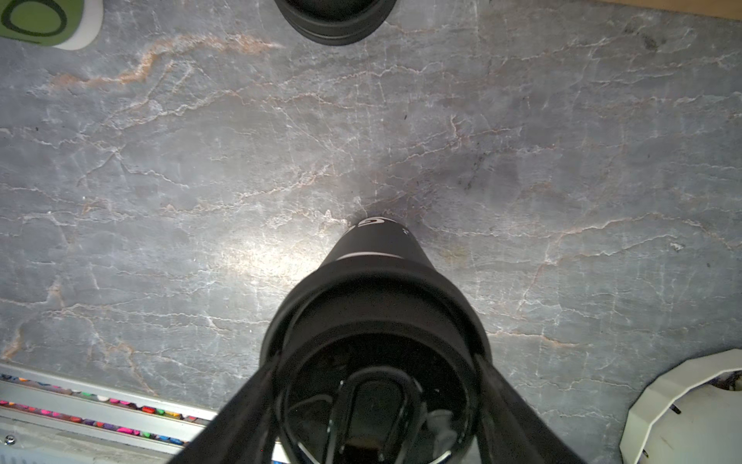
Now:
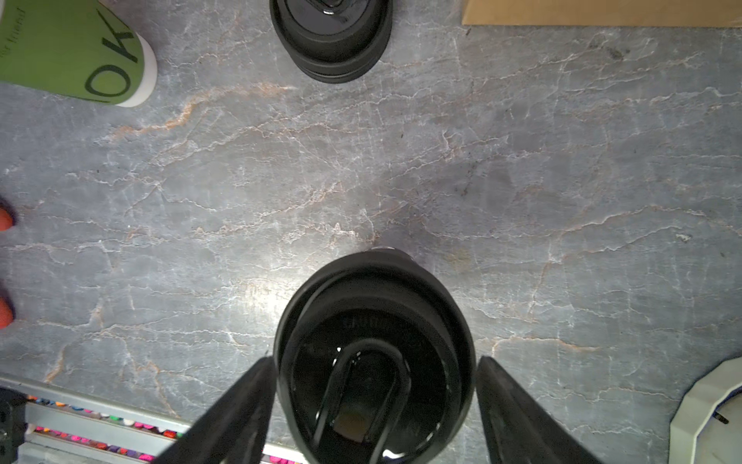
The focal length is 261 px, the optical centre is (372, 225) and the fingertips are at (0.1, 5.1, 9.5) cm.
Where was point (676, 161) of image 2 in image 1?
[687, 169]
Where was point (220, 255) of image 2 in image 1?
[196, 236]
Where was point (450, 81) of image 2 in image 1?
[466, 56]
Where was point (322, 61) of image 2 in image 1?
[317, 16]
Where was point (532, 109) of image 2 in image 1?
[551, 99]
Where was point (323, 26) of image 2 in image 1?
out of view
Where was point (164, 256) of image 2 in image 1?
[130, 233]
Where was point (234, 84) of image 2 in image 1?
[206, 34]
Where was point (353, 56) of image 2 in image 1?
[355, 15]
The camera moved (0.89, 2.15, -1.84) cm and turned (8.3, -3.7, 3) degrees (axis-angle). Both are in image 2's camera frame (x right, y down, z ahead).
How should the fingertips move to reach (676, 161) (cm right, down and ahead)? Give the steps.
Match in image 1: (687, 169)
Lens distortion: small
Corrected for the turn = (687, 169) rotated by (-8.3, 3.7, -3) degrees = (720, 187)
Parallax in x = 720 − 676 = 44 px
Pixels from centre = 720 − 372 = 348 px
Depth = (focal length × move right − pixels from centre × move ahead) / parallax = (261 × 0.89 − 348 × (-1.84)) / 44 = (232.29 − (-640.32)) / 44 = 872.61 / 44 = 19.8 cm
Right of the camera ≈ 23.2 cm
Down from the camera ≈ -4.6 cm
Offset = (right, down, depth) − fingertips = (23.2, -4.6, 19.8) − (0.1, 5.1, 9.5) = (23.1, -9.7, 10.3) cm
If I closed now, would that point be between the fingertips? no
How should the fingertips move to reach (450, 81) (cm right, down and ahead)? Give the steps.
Match in image 1: (466, 56)
Lens distortion: small
Corrected for the turn = (466, 56) rotated by (-8.3, 3.7, -3) degrees = (470, 98)
Parallax in x = 470 − 450 = 20 px
Pixels from centre = 470 − 372 = 98 px
Depth = (focal length × move right − pixels from centre × move ahead) / parallax = (261 × 0.89 − 98 × (-1.84)) / 20 = (232.29 − (-180.32)) / 20 = 412.61 / 20 = 20.6 cm
Right of the camera ≈ 6.2 cm
Down from the camera ≈ -10.7 cm
Offset = (right, down, depth) − fingertips = (6.2, -10.7, 20.6) − (0.1, 5.1, 9.5) = (6.1, -15.8, 11.1) cm
If I closed now, would that point be between the fingertips? no
